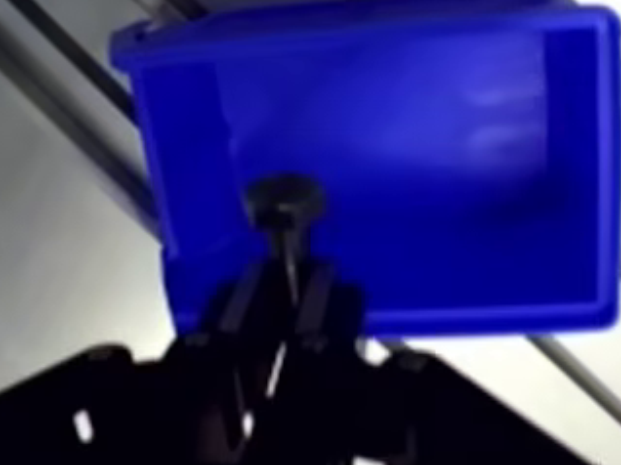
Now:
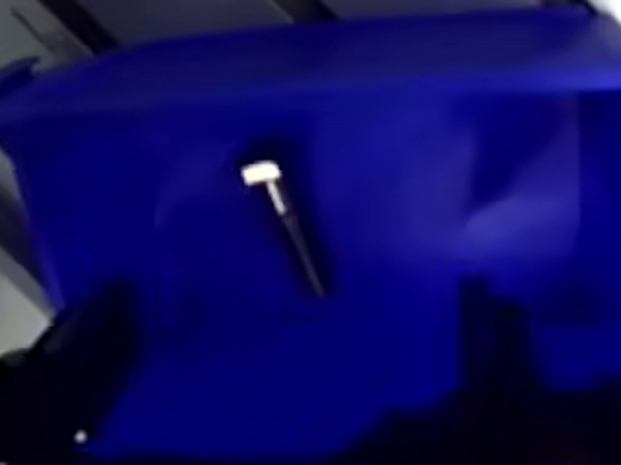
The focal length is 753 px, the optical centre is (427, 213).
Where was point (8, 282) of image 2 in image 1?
[107, 201]
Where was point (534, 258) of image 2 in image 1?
[515, 167]
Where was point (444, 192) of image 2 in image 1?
[450, 118]
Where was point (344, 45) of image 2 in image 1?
[388, 8]
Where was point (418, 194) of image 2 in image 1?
[432, 120]
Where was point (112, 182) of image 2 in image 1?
[204, 115]
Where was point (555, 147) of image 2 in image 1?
[529, 84]
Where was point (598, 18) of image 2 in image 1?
out of view
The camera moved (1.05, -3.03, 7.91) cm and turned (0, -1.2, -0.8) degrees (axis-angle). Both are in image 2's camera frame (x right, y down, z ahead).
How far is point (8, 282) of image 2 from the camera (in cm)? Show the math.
Same point in image 1: (107, 201)
Lens distortion: too large to triangulate
Depth by eye ≈ 22.3 cm
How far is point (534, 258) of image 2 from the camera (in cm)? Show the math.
Same point in image 1: (515, 167)
Lens distortion: small
Corrected for the turn = (515, 167) rotated by (0, 1.2, 0.8) degrees = (532, 168)
Disparity in y = 168 - 258 = -90 px
Pixels from centre = 168 - 213 = -45 px
Depth = (focal length · move down - pixels from centre · move ahead) / disparity = (753 · (-3.03) - (-45) · 7.91) / (-90) = (-2281.59 - (-355.95)) / (-90) = -1925.64 / (-90) = 21.4 cm
